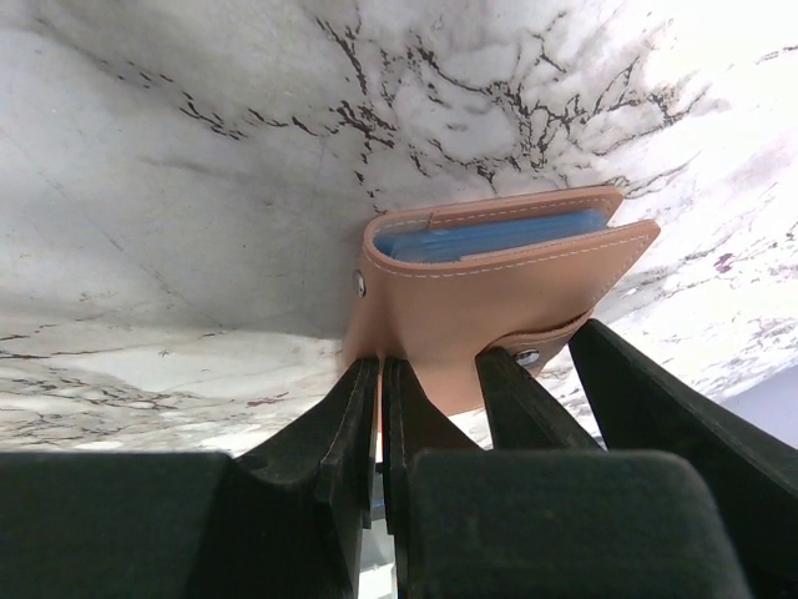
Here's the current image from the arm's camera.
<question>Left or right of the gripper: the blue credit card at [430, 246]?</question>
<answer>Right</answer>
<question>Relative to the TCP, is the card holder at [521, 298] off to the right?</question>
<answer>Yes</answer>
